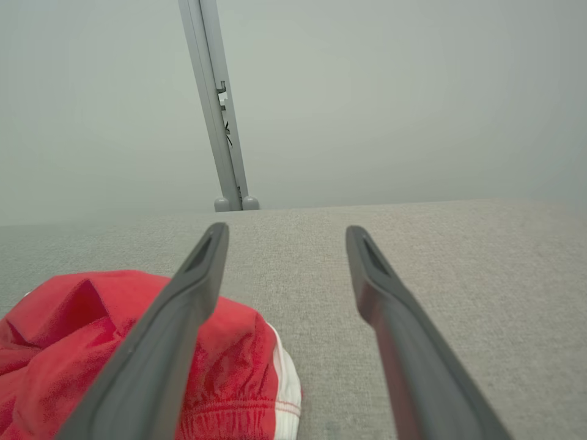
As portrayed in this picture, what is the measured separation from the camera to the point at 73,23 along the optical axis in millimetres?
534

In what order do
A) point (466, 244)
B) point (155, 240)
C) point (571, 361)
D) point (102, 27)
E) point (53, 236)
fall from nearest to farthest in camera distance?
point (571, 361) < point (466, 244) < point (155, 240) < point (53, 236) < point (102, 27)

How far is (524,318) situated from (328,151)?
1.566 feet

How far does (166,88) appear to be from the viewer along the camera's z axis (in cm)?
58.7

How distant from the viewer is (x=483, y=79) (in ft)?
1.75

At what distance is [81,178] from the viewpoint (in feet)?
2.33

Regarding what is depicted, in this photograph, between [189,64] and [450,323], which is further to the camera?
[189,64]

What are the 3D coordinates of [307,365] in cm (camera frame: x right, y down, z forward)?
(0.9, 9.5, 19.5)

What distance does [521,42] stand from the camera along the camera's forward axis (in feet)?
1.63

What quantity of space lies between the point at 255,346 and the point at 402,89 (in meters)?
0.55

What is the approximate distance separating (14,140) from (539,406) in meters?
0.99

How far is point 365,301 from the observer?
85 mm

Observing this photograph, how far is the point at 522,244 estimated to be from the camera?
0.29 m

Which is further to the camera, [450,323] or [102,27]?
[102,27]

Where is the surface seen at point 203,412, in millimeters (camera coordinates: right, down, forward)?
(-43, 91, 140)

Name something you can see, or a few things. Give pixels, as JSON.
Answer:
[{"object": "garment", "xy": [54, 342]}]

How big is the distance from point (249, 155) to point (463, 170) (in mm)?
456

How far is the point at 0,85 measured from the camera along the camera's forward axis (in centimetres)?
60.4
